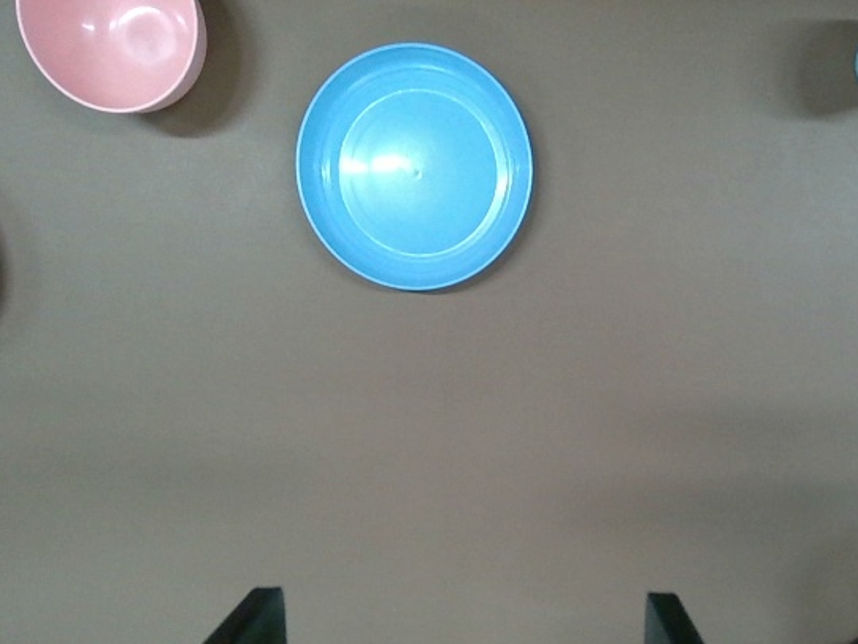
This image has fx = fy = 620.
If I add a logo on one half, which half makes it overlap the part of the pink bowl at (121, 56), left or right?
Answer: left
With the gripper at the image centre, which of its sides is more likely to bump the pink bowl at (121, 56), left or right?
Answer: left
